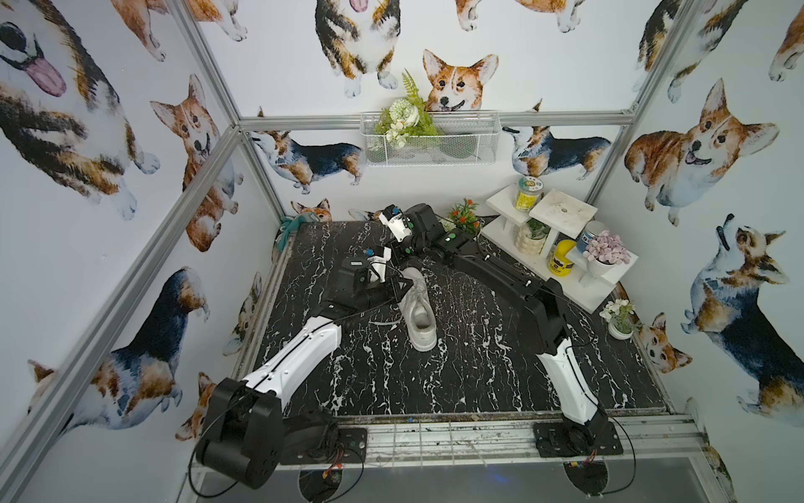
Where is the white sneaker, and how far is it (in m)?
(417, 304), 0.899 m
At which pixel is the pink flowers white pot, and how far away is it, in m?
(607, 250), 0.804 m
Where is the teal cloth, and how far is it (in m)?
(289, 224), 1.207 m
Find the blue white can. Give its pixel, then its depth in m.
(592, 229), 0.872 m
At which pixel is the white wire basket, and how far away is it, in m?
(478, 140), 0.870 m
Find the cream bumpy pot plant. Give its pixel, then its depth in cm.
(529, 240), 106.9 cm
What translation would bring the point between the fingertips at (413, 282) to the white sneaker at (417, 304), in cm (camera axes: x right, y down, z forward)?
1.1, 7.4, 7.8
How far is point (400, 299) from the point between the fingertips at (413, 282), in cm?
10.7
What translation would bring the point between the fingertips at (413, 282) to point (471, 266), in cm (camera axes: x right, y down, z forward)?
12.4, -5.2, -18.1
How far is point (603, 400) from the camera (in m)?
0.819
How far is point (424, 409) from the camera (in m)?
0.807
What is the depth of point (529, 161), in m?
1.096
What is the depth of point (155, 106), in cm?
65.8
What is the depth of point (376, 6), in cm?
74.9
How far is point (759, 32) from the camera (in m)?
0.693
